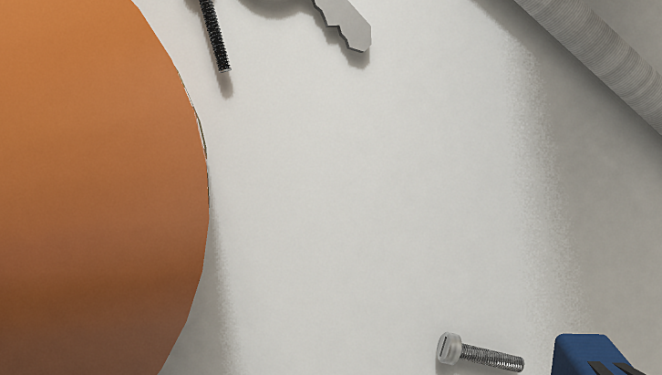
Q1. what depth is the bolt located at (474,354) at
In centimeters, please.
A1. Approx. 15.3 cm

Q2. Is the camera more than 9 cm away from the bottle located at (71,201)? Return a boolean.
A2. False

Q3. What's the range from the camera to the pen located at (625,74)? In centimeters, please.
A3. Approx. 15.0 cm

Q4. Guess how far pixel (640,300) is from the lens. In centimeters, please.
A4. Approx. 16.7 cm

